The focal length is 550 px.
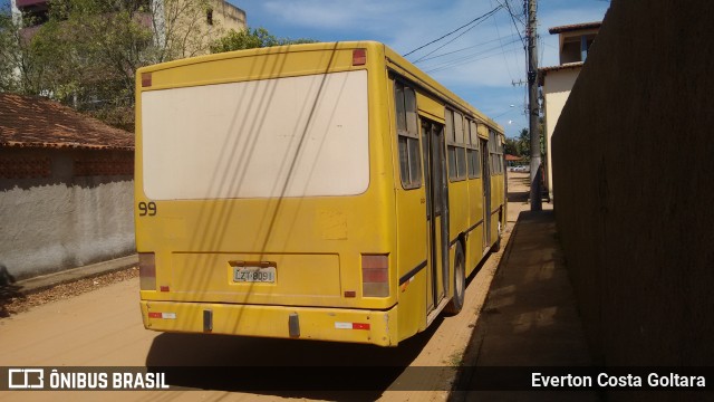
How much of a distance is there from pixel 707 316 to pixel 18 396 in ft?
19.2

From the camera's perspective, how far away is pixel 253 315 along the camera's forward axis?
4.88m

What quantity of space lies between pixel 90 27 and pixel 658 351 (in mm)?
24189

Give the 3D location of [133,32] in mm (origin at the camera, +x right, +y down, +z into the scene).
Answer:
(-8993, -6750, 22172)

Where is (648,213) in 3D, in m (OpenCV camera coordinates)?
(1.47, 0.06, 2.77)

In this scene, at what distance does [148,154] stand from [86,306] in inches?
204

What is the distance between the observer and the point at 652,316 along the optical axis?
2.80m

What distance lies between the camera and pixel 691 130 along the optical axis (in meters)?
2.10

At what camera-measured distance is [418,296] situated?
542cm

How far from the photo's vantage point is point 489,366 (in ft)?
17.5

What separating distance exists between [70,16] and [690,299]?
24901mm

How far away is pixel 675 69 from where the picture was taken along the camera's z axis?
2.26 m

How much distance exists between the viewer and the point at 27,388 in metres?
5.62

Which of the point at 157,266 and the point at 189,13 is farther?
the point at 189,13

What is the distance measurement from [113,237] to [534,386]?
11648 mm

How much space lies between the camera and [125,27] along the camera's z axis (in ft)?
72.3

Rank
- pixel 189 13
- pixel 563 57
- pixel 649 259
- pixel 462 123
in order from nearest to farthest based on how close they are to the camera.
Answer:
pixel 649 259 → pixel 462 123 → pixel 189 13 → pixel 563 57

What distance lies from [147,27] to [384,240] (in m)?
22.7

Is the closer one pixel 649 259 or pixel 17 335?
pixel 649 259

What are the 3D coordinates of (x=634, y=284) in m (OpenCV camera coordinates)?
(1.60, 0.48, 3.19)

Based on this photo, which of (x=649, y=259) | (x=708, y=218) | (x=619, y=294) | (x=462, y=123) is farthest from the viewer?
(x=462, y=123)

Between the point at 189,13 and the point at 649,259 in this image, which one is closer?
the point at 649,259

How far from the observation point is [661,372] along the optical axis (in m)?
2.64
